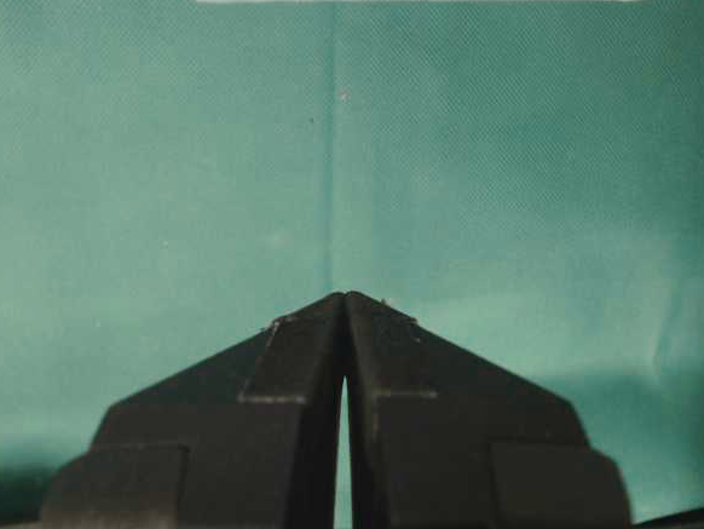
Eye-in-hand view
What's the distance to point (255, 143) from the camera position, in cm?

29.2

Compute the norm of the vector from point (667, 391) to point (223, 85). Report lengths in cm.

24.3

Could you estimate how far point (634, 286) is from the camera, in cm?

34.4

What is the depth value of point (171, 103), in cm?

28.0

